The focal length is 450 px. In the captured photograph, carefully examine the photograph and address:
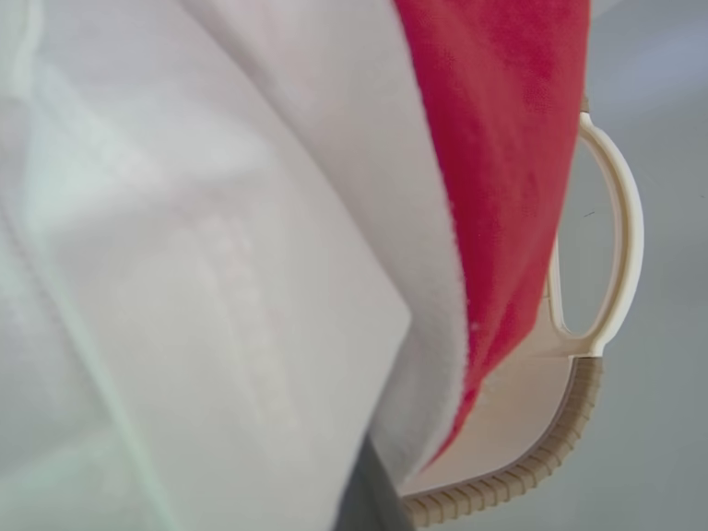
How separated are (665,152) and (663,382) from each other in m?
0.231

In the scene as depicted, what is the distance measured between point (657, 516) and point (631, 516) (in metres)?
0.035

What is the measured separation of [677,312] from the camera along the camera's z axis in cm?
48.2

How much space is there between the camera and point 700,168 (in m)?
0.531

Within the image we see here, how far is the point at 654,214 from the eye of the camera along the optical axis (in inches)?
19.05

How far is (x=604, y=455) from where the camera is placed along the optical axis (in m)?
0.415

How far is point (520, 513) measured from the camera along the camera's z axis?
36.6 centimetres

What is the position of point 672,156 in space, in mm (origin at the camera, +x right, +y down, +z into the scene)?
(325, -112, 509)

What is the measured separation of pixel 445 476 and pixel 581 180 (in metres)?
0.349

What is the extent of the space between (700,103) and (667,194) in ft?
0.447

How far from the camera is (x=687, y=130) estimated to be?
52.9 cm

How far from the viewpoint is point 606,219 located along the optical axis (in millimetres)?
440

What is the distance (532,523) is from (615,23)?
481mm

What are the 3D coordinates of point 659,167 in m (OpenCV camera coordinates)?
(0.305, -0.099, 0.498)

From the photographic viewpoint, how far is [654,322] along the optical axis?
0.466m

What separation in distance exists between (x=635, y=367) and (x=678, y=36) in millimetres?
376

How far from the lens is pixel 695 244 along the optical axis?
508mm

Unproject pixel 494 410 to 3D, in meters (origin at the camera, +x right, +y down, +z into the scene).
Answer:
(0.060, 0.064, 0.207)
